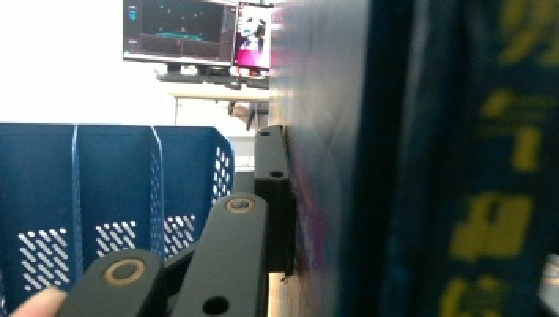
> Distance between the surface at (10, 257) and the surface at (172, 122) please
1.60 metres
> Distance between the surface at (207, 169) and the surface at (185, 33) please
1.52 metres
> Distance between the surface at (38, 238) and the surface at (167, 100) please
1.56 metres
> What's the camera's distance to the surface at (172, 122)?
1.94 metres
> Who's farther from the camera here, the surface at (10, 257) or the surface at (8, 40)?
The surface at (8, 40)
